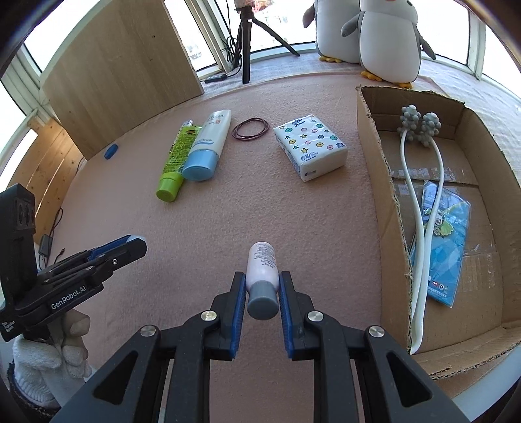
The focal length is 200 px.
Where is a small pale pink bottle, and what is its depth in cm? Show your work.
Position in the image: (262, 266)
Edges: (245, 281), (279, 281)
Span in the image = 279 - 245 = 34 px
Real span ~ 1.9 cm
Depth = focal length * real span / span in the image = 200 * 1.9 / 34 = 11.2 cm
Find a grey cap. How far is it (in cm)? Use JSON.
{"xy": [262, 301], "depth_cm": 9.3}
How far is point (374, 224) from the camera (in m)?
0.16
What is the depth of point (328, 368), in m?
0.05
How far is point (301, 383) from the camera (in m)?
0.12
